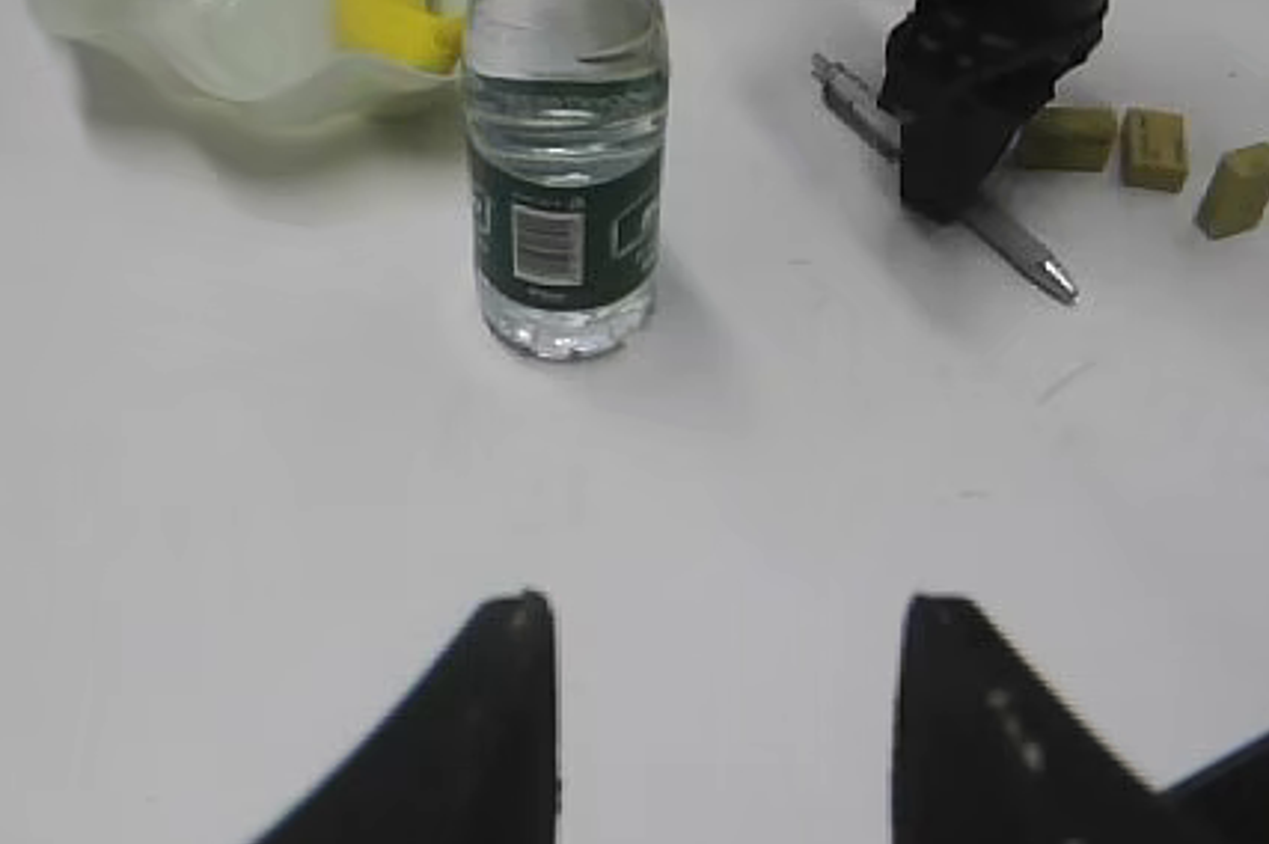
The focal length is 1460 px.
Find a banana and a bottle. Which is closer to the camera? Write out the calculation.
Banana: pixel (384, 19), depth ≈ 51.6 cm
Bottle: pixel (563, 63), depth ≈ 38.5 cm
Depths: 38.5 < 51.6
Answer: bottle
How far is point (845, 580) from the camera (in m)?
0.417
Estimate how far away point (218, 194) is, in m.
0.510
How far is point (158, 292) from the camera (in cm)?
47.7
